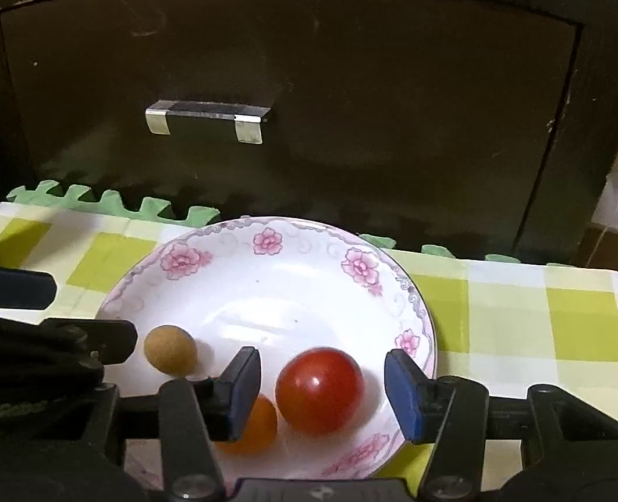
[INFO] farther item, the point at (90, 425) vs the point at (30, 221): point at (30, 221)
[INFO] depth to the point at (512, 253) (cm): 29.0
[INFO] depth of the point at (428, 189) (cm): 28.1
[INFO] the point at (65, 45) depth (cm): 28.2
[INFO] direct distance the point at (512, 253)–the point at (53, 145) (cm): 40.8
[INFO] the point at (53, 145) depth estimate (cm): 35.2
